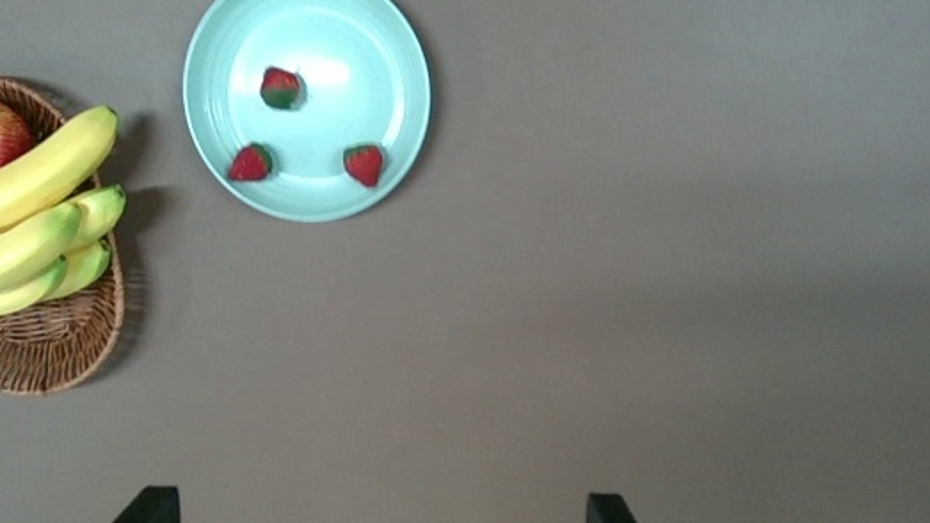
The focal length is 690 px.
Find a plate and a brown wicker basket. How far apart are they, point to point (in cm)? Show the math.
Plate: at (308, 20), depth: about 55.0 cm
Brown wicker basket: at (43, 349), depth: about 62.3 cm
Offset in the image plane: about 37.2 cm
Depth offset = 62.3 - 55.0 = 7.3 cm
Total distance = sqrt(offset in the image plane^2 + depth offset^2) = sqrt(37.2^2 + 7.3^2) = 37.9 cm
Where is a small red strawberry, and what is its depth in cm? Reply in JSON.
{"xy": [363, 159], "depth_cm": 55.1}
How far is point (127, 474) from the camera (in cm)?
66.1
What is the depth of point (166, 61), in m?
0.570
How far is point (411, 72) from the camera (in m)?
0.546
